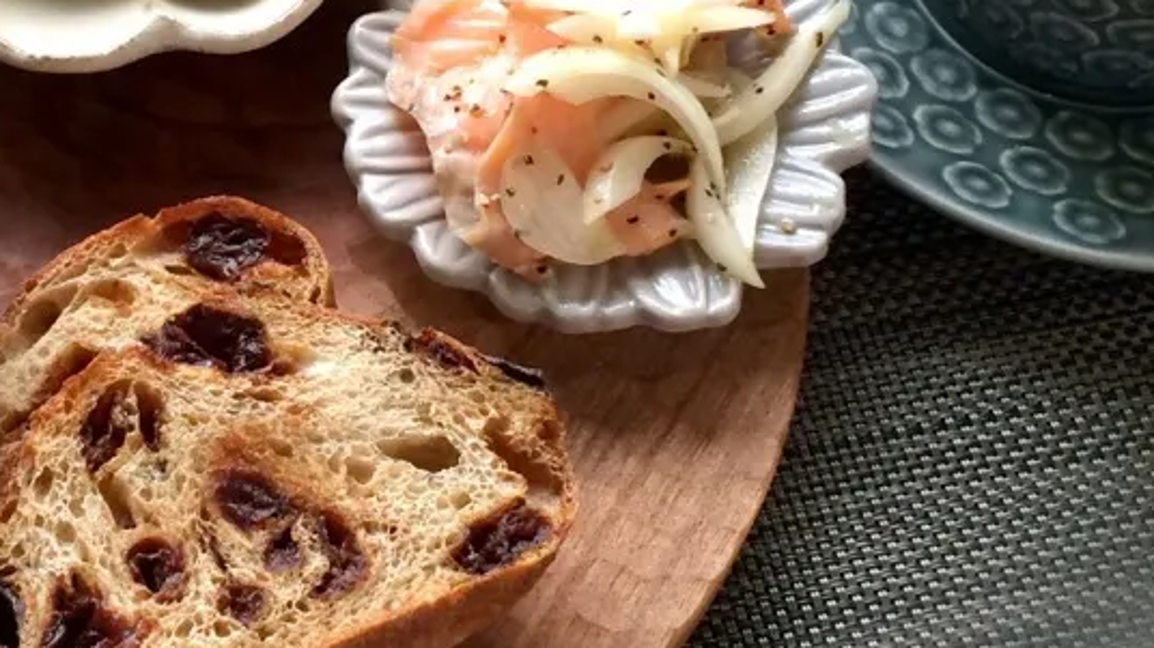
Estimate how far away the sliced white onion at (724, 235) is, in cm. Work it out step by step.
Opposite edges: (693, 184), (755, 288)
Physical size ~ 2.4 cm
Apparent size = sqrt((755 - 693)**2 + (288 - 184)**2) = 121 px
Focal length ~ 2030 px
Depth = focal length * physical size / apparent size = 2030 * 2.4 / 121 = 40.3 cm
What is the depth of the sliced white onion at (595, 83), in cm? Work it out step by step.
Opposite edges: (509, 79), (724, 179)
Physical size ~ 4.6 cm
Apparent size = sqrt((724 - 509)**2 + (179 - 79)**2) = 237 px
Depth = focal length * physical size / apparent size = 2030 * 4.6 / 237 = 39.4 cm
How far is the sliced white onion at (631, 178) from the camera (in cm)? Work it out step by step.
Opposite edges: (584, 190), (690, 154)
Physical size ~ 2.2 cm
Apparent size = sqrt((690 - 584)**2 + (190 - 154)**2) = 112 px
Depth = focal length * physical size / apparent size = 2030 * 2.2 / 112 = 39.9 cm
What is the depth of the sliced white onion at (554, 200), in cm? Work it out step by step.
Opposite edges: (514, 157), (585, 265)
Physical size ~ 2.5 cm
Apparent size = sqrt((585 - 514)**2 + (265 - 157)**2) = 129 px
Depth = focal length * physical size / apparent size = 2030 * 2.5 / 129 = 39.3 cm
